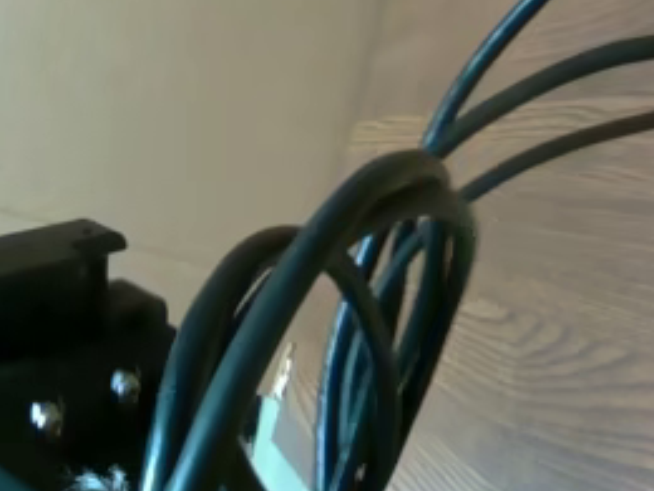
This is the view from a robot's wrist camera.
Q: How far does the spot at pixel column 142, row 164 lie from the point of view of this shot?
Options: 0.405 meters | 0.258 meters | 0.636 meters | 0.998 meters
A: 0.998 meters
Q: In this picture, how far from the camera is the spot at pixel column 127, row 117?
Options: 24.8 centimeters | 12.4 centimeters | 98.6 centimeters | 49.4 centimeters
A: 98.6 centimeters
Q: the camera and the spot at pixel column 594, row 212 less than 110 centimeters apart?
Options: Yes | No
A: Yes
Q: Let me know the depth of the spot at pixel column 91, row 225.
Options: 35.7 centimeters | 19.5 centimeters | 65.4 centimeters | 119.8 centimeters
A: 19.5 centimeters
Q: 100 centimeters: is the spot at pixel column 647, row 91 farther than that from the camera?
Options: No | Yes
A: No
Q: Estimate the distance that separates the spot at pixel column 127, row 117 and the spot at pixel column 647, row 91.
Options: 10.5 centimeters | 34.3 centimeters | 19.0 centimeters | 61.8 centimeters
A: 61.8 centimeters
